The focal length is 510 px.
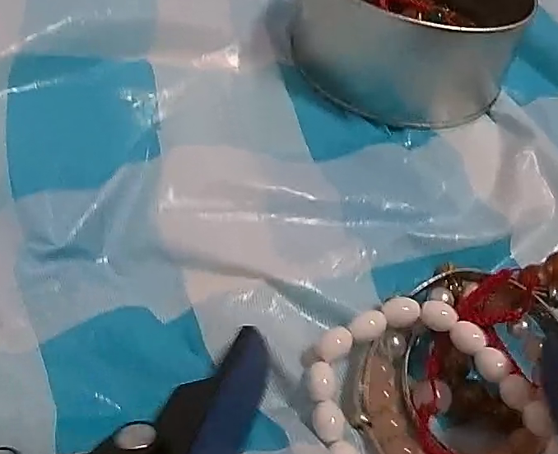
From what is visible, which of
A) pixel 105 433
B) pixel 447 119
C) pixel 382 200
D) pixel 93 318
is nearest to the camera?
pixel 105 433

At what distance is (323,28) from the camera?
17.9 cm

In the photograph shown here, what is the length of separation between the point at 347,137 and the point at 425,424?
0.109 m

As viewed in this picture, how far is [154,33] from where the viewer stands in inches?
7.31

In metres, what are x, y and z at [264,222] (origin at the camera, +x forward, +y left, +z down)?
(0.156, 0.004, -0.001)

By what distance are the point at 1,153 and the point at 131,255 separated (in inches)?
2.31

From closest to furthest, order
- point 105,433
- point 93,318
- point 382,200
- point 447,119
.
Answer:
point 105,433
point 93,318
point 382,200
point 447,119

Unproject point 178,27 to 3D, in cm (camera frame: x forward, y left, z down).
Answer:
(19.1, 4.3, -7.8)

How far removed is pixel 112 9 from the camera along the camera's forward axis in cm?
17.6

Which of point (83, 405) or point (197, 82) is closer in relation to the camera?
point (83, 405)

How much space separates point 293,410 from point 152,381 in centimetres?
3.5

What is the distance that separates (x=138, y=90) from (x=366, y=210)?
3.65 inches

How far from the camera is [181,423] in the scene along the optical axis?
0.083 meters

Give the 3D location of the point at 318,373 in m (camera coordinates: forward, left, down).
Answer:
(0.120, -0.009, 0.036)

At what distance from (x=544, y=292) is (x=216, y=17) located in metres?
0.167

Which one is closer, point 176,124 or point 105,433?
point 105,433

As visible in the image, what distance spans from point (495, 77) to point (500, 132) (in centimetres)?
2.4

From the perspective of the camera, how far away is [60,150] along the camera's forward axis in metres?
0.156

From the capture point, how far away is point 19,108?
0.510 ft

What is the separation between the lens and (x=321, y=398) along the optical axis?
11.7 centimetres

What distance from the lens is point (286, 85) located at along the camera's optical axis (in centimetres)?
19.8

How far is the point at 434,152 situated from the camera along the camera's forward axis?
184 mm

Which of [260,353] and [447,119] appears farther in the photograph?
[447,119]
